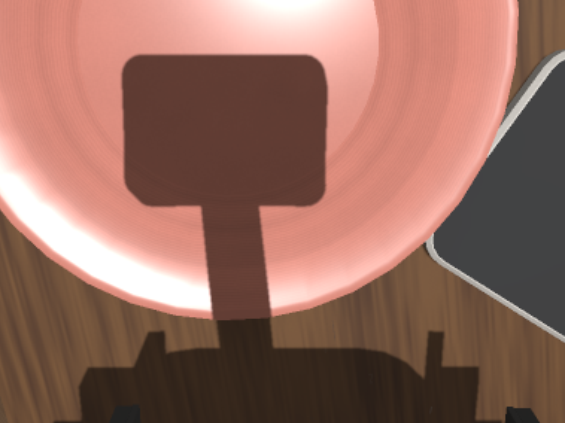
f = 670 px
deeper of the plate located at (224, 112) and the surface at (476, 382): the surface at (476, 382)
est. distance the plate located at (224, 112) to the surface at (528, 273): 11.0 centimeters
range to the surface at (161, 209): 20.8 centimeters
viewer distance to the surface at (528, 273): 21.7 centimeters
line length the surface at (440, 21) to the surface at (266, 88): 5.3 centimeters
